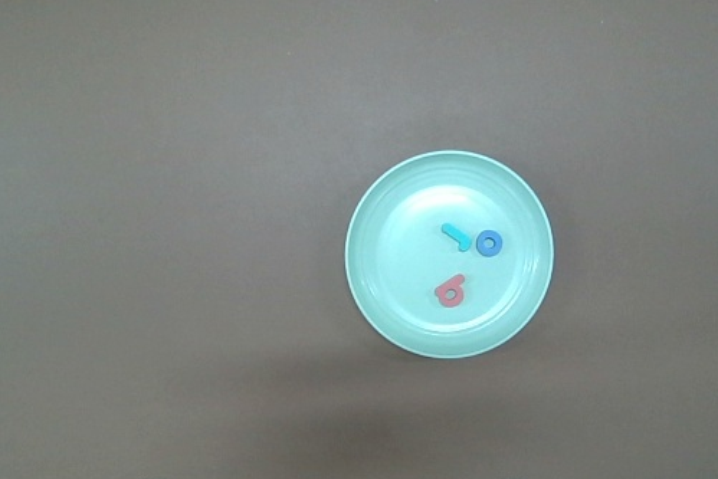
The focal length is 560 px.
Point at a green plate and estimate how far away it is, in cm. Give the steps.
Position in the image: (448, 248)
Opposite edges: (346, 254), (553, 254)
Apparent span = 553 - 346 = 207 px
Real span ≈ 19.6 cm
Distance = focal length × real span / apparent span = 560 × 19.6 / 207 = 53.0 cm
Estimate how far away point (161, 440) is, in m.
0.58
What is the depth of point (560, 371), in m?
0.56
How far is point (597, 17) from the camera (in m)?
0.52
